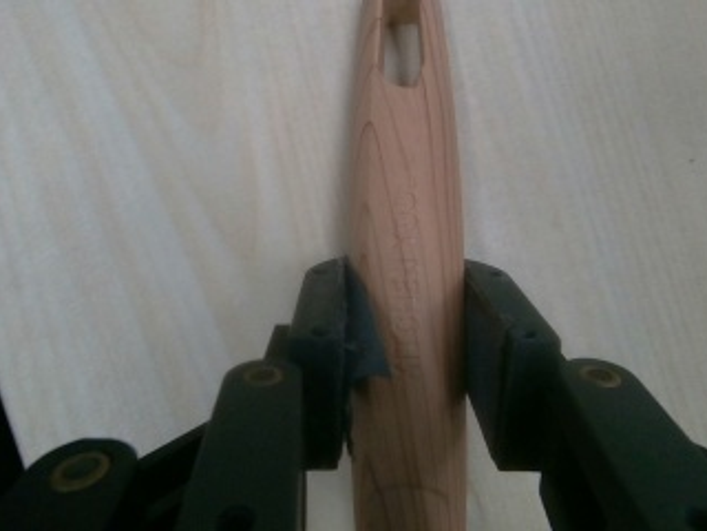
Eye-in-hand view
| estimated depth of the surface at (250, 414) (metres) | 0.062 |
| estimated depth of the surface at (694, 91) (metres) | 0.113 |
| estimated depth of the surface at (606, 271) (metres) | 0.114 |
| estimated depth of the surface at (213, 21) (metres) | 0.106 |
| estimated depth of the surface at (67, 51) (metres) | 0.105 |
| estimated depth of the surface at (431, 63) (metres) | 0.088 |
